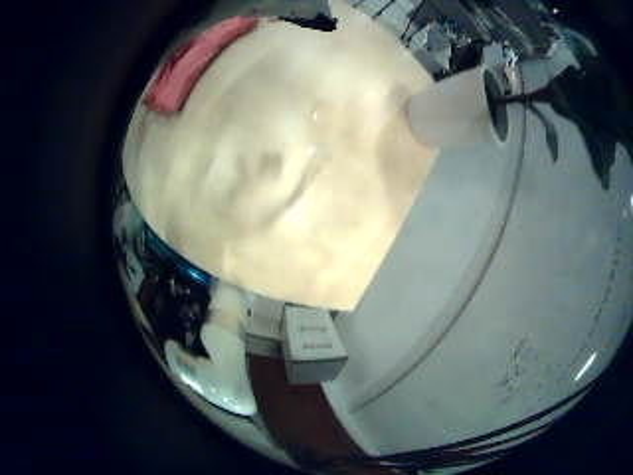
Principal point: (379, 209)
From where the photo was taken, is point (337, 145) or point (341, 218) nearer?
point (337, 145)

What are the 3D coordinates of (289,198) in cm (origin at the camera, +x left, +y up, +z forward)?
(17.7, 2.0, 26.4)

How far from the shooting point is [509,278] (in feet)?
1.497

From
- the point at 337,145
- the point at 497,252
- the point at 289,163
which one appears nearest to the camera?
the point at 289,163

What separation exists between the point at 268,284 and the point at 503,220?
89.8cm

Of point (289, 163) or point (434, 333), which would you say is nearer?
point (289, 163)

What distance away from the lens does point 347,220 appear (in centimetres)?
33.8

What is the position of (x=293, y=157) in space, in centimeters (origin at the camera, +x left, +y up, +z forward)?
(16.5, 9.9, 25.0)

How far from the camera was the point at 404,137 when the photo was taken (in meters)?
0.365

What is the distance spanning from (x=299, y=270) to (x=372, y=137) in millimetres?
350

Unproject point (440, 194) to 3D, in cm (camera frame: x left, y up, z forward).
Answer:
(-37.8, 8.9, 89.2)

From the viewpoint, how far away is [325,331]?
2.892 ft

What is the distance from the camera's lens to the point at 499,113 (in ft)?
0.812

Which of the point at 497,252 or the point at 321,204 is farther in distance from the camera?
the point at 497,252

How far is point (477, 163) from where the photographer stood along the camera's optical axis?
2.508ft

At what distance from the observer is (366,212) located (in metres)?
0.360

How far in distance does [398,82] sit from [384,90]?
0.191 ft

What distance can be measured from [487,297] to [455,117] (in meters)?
0.690

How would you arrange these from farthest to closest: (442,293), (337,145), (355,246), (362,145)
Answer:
(442,293) > (355,246) > (362,145) > (337,145)

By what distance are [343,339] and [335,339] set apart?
0.157 m

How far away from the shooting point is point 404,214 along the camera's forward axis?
0.424 m

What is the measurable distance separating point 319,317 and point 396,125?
54.36 inches

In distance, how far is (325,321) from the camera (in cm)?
97.3
